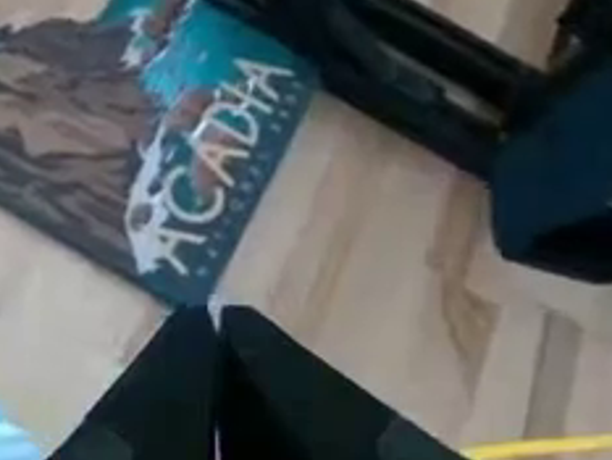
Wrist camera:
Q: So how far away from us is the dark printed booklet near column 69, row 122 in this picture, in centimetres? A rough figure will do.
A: 37
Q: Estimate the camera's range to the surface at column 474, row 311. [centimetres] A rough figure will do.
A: 42
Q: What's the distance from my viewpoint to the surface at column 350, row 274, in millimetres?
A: 402
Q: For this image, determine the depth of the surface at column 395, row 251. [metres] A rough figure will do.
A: 0.42
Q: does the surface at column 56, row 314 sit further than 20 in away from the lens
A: no
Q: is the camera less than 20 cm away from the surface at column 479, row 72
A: no
